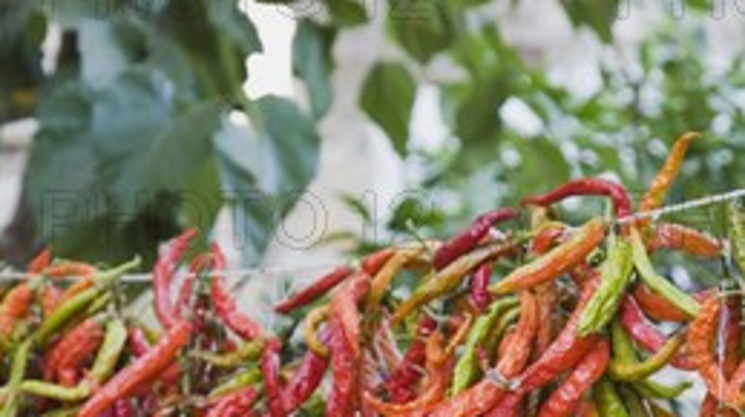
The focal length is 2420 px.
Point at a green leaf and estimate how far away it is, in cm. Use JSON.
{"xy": [64, 173], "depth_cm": 172.3}
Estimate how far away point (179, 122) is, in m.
1.709
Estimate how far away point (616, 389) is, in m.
1.252
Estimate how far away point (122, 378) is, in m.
1.375
